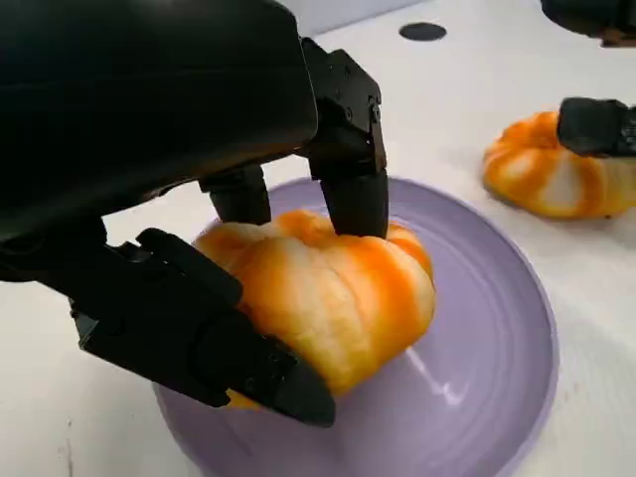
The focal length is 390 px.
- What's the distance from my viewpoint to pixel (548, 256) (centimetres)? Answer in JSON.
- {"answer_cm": 23.8}
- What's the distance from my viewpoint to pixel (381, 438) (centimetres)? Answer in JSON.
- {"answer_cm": 17.4}
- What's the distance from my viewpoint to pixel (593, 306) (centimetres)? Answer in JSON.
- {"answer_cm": 21.5}
